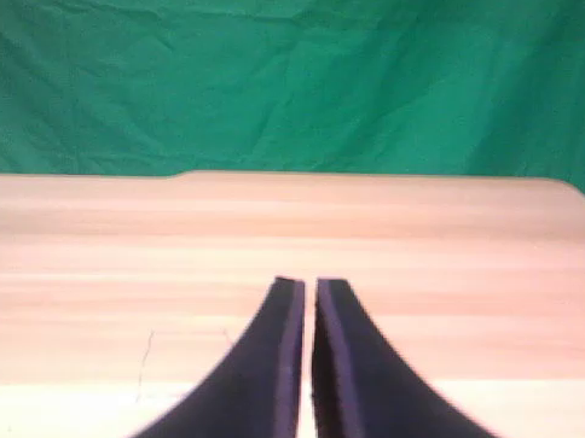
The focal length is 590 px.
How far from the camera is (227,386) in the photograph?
8.0 cm

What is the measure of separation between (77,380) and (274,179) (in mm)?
415

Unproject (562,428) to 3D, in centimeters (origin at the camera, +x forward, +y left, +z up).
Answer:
(39.8, -17.8, -13.9)

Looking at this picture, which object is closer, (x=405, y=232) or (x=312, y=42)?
(x=405, y=232)

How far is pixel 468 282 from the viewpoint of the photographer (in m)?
0.563

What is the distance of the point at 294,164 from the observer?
3.377ft

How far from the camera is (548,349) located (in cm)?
47.5

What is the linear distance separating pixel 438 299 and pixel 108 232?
0.342 metres

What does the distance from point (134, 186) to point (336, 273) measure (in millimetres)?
307

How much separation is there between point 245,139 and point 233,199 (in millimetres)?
312

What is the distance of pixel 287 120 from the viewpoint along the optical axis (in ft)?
3.270

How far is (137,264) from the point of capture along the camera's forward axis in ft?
1.875

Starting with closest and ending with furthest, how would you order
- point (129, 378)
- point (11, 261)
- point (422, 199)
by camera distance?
point (129, 378) → point (11, 261) → point (422, 199)

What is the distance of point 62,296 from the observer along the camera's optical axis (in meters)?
0.519

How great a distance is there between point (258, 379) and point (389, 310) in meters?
0.446

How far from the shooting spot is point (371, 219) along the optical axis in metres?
0.682

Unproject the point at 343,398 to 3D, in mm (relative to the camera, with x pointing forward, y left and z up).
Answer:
(78, -7, -23)

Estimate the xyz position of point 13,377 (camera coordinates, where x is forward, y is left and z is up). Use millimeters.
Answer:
(428, 193, -110)

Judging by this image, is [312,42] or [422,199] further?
[312,42]

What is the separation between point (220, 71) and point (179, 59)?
68 mm

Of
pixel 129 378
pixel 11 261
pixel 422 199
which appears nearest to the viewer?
pixel 129 378

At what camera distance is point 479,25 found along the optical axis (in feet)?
3.003

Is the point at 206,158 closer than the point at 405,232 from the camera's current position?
No
